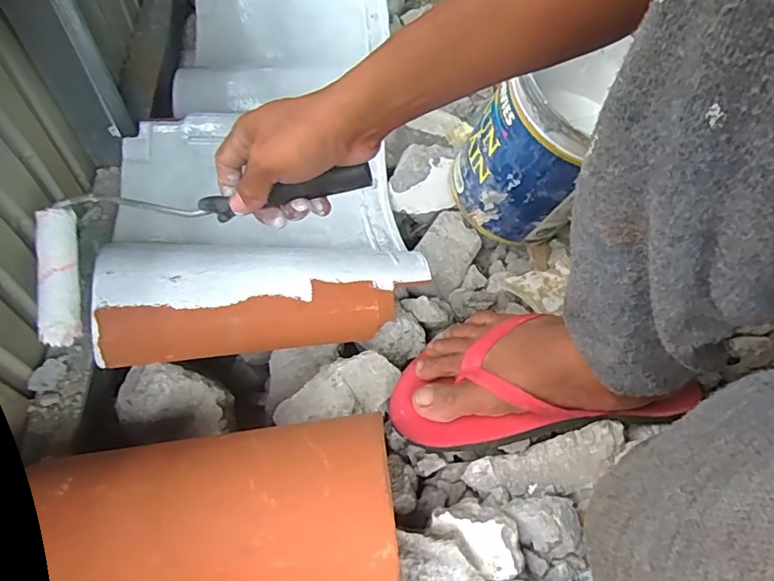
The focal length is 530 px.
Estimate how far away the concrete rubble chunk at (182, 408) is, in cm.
50.0
